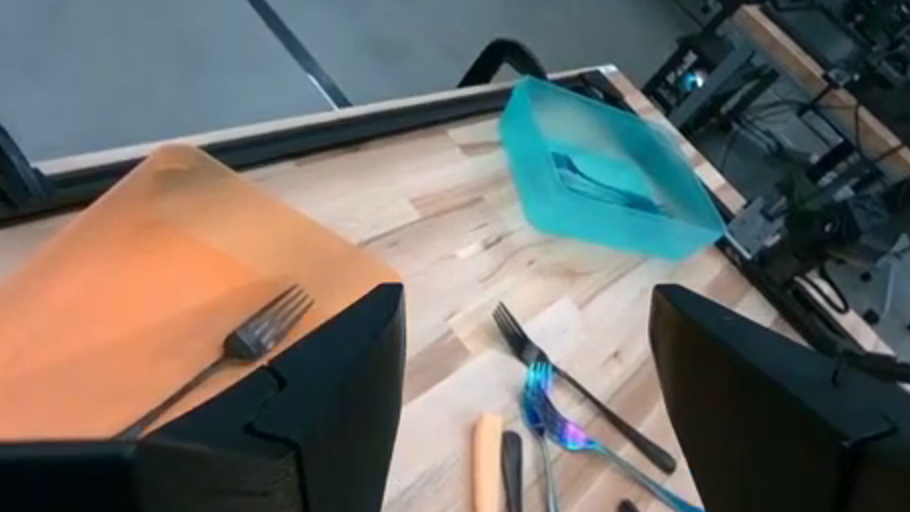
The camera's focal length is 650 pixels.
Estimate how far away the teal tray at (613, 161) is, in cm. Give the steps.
Real span ≈ 27.8 cm
Edges: (503, 141), (722, 223)
Span in pixels = sqrt((722 - 503)^2 + (223 - 141)^2) = 234 px
Depth = focal length * real span / span in pixels = 650 * 27.8 / 234 = 77.2 cm
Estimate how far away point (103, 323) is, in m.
0.373
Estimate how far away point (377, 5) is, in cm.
246.8
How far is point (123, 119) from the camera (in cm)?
150.9
